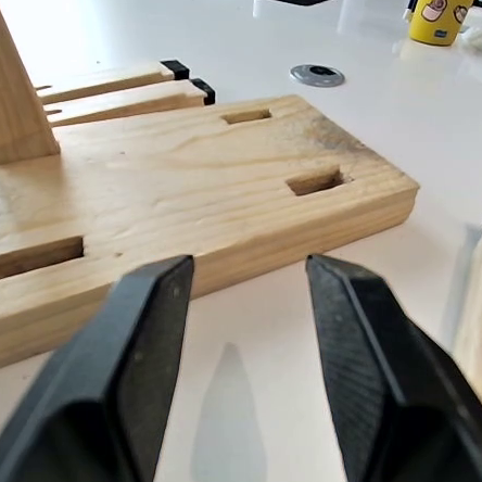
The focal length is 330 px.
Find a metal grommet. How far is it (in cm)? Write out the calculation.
Location: (316, 75)
Endpoints: (290, 72), (345, 79)
Apparent size = sqrt((345 - 290)^2 + (79 - 72)^2) = 55 px
Real size: about 5.4 cm
Depth = focal length * real size / apparent size = 330 * 5.4 / 55 = 32.4 cm
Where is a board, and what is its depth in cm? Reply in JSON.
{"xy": [16, 248], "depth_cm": 13.2}
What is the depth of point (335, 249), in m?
0.175
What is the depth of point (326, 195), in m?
0.162
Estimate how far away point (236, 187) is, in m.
0.164
